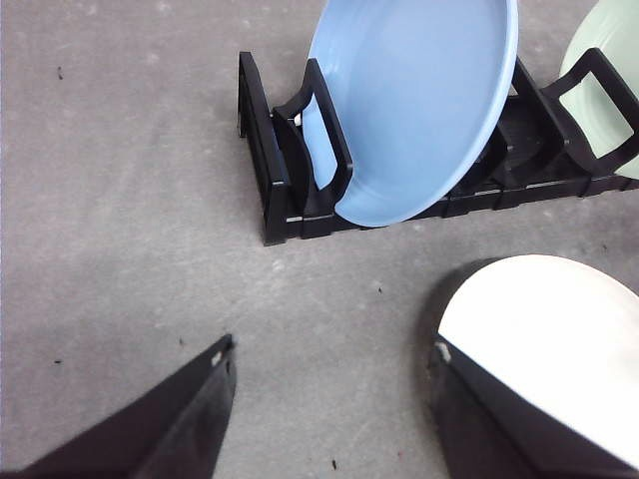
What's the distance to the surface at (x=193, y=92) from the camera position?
41.0 cm
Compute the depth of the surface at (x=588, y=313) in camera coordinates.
36.1 cm
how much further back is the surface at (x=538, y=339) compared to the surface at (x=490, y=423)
26.4 cm
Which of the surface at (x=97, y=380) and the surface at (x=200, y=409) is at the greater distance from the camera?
the surface at (x=97, y=380)
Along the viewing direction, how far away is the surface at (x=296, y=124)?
37.9 cm
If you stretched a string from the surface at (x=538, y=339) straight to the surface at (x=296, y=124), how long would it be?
25.7 cm
